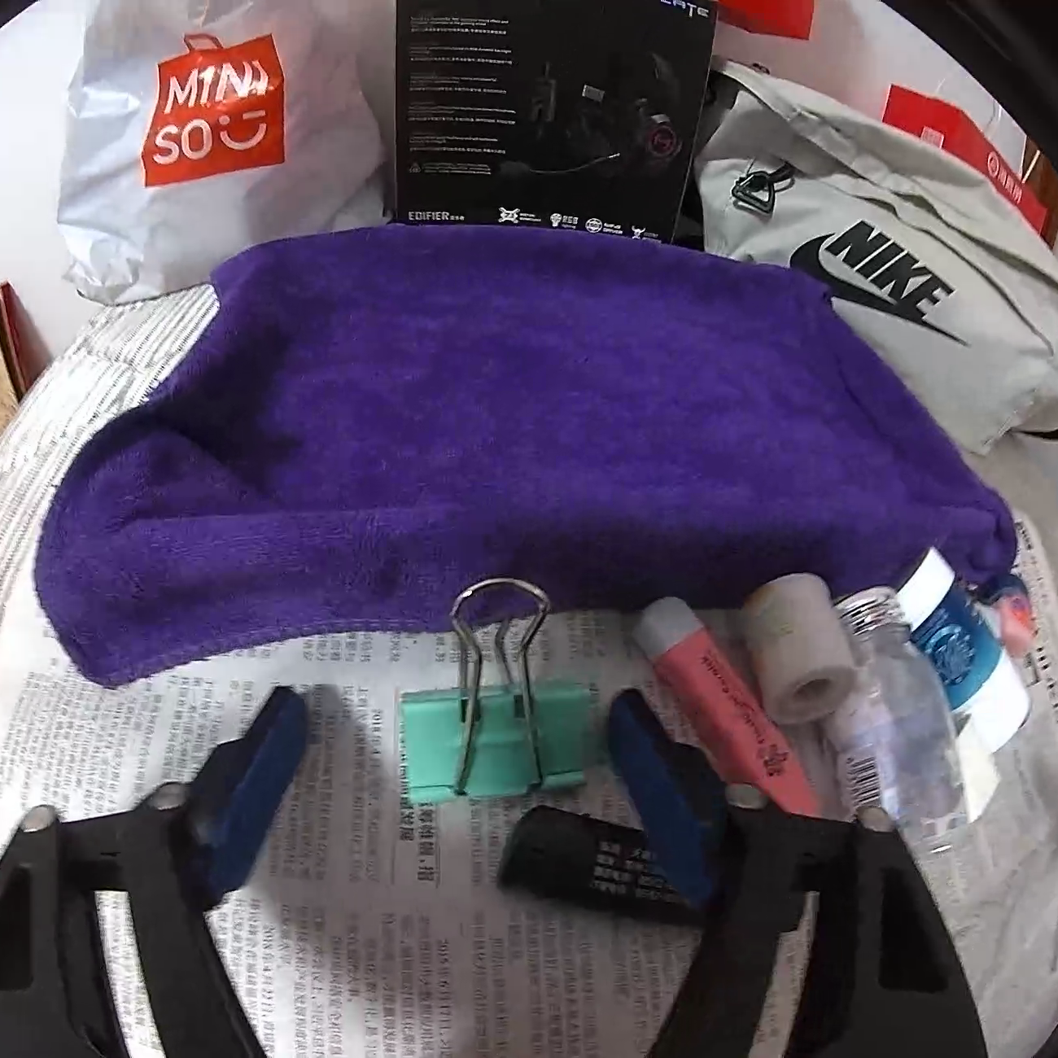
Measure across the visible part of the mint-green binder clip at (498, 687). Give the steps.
Physical size ≈ 3.7 cm
Opposite edges: (401, 696), (567, 681)
Apparent size = √((567 − 401)² + (696 − 681)²) = 167 px
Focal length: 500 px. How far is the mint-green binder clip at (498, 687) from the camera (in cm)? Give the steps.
Depth = focal length × physical size ÷ apparent size = 500 × 3.7 ÷ 167 = 11.1 cm
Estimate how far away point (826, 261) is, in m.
0.226
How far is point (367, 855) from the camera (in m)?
0.100
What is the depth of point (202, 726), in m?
0.115
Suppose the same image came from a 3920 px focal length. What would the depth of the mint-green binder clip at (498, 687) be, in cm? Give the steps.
Depth = focal length × physical size ÷ apparent size = 3920 × 3.7 ÷ 167 = 86.9 cm
